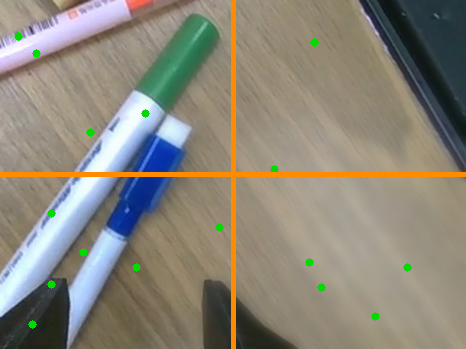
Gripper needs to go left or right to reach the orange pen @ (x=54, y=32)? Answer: Left
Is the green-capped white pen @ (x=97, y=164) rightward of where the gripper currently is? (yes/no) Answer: No
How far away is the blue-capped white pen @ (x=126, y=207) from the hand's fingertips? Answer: 1.5 inches
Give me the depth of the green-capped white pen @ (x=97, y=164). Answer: 7.0 inches
